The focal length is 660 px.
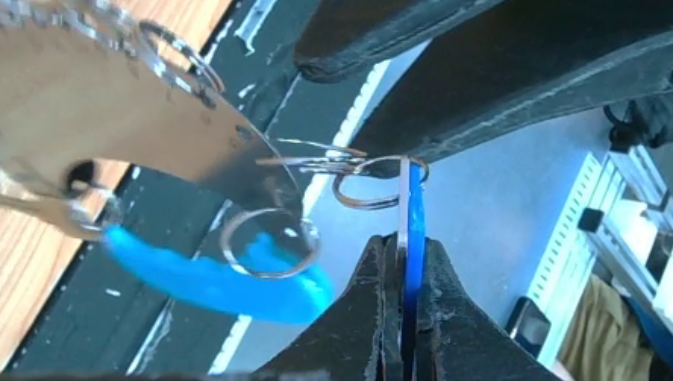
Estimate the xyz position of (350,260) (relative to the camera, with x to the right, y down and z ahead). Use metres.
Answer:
(0.013, 0.055, 0.522)

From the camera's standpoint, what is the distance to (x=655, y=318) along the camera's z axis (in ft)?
3.196

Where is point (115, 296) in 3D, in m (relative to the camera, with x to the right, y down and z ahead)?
(-0.127, 0.062, 0.402)

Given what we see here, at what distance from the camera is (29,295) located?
0.373 meters

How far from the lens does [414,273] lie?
0.368 feet

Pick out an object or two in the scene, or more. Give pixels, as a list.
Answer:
- keyring (62, 97)
- bright blue curved band (199, 275)

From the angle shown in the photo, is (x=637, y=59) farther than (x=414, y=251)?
Yes

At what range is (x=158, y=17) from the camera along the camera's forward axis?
0.387 meters

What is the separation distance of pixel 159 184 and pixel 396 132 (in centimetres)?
27.9

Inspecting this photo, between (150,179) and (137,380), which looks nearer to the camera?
(137,380)

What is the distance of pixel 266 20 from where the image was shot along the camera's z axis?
16.97 inches

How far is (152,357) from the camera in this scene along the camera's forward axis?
16.54 inches

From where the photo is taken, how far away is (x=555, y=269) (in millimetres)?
754

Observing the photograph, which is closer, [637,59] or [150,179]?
[637,59]

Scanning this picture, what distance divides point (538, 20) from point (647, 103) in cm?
62.6

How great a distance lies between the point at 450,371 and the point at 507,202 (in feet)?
1.985

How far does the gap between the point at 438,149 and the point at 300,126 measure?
12.52 inches

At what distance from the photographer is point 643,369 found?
1.070m
